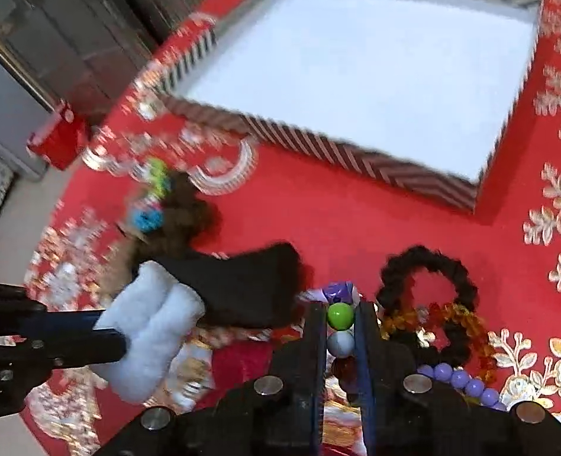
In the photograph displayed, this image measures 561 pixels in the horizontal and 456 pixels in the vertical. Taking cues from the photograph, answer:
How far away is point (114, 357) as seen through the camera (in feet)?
0.572

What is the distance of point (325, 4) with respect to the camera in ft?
1.204

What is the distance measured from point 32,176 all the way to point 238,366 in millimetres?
3033

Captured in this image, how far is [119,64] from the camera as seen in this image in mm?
1411

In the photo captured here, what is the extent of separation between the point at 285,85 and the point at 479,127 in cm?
17.8

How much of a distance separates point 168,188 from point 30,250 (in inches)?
95.81

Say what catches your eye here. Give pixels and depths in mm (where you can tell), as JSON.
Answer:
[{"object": "multicoloured bead bracelet", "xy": [341, 316]}, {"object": "black scrunchie", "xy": [430, 263], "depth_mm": 192}]

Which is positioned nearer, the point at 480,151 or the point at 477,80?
the point at 480,151

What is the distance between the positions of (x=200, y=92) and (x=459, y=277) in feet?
1.061

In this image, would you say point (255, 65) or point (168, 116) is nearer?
point (255, 65)

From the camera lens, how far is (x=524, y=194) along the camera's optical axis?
0.190 meters

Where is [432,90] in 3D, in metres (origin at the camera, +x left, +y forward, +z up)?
(-0.115, 0.251, 0.107)

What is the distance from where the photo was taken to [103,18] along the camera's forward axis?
107.3cm

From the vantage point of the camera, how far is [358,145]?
210 millimetres

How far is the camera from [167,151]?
0.353 meters

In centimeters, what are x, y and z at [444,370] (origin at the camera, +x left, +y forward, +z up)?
(-7.8, 15.5, -7.0)

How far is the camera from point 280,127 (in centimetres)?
25.0

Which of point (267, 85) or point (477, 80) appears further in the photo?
point (267, 85)
